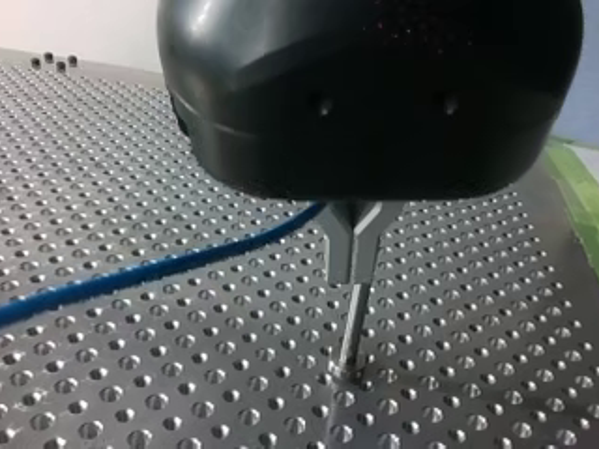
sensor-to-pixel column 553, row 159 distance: 57.8 cm
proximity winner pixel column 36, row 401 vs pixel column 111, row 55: pixel column 36, row 401
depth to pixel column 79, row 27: 93.4 cm
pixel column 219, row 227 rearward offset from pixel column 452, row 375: 10.0 cm
